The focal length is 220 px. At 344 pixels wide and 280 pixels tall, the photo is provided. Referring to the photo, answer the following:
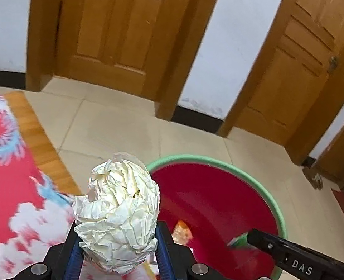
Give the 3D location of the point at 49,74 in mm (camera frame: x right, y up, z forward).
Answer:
(-820, 482, 1317)

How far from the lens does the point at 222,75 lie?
1303 mm

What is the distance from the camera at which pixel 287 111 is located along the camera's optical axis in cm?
171.7

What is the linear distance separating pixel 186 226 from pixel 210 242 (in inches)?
2.69

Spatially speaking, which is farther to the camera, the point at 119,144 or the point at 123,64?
the point at 123,64

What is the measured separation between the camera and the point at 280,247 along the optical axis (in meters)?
0.164

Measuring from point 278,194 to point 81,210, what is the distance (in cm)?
151.9

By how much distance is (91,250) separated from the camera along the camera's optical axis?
3.31 inches

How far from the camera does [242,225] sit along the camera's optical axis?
37.0cm

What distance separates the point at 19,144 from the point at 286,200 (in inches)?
60.82

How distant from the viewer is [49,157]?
0.229 meters

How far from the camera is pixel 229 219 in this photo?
395 mm

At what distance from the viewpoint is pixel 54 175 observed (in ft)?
0.696

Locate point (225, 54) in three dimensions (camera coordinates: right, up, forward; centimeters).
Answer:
(33.6, 50.0, 121.9)

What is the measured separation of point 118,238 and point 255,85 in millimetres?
1444

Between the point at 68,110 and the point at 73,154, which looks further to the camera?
the point at 68,110

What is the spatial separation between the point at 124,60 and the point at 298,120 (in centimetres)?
153.9

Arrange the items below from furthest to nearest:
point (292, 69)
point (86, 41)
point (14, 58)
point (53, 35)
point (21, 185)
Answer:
1. point (292, 69)
2. point (86, 41)
3. point (53, 35)
4. point (14, 58)
5. point (21, 185)

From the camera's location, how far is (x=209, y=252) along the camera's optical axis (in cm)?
44.3

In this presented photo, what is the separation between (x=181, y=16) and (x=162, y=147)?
83.3cm

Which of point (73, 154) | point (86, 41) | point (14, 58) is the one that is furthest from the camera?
point (86, 41)

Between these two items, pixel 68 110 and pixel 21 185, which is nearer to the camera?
pixel 21 185

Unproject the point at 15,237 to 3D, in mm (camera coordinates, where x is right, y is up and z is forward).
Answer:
(-133, -83, 142)
